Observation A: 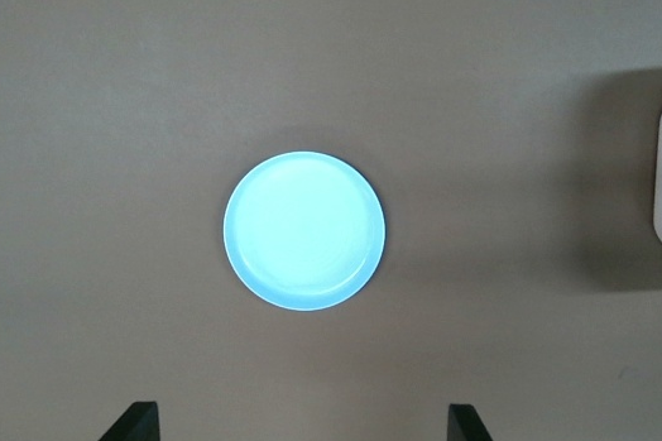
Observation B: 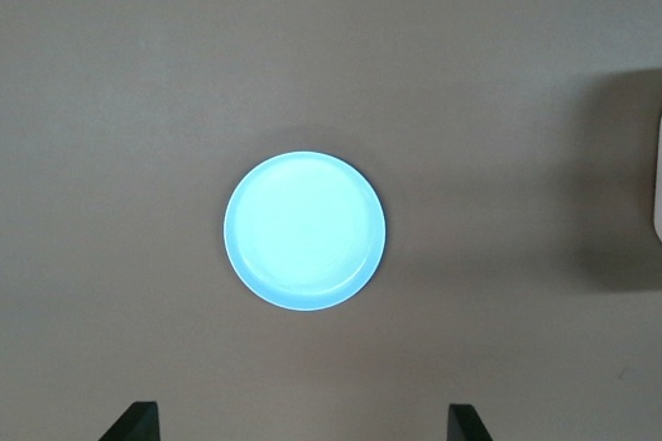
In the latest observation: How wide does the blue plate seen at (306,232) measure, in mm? 187
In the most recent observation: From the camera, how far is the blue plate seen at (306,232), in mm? 579
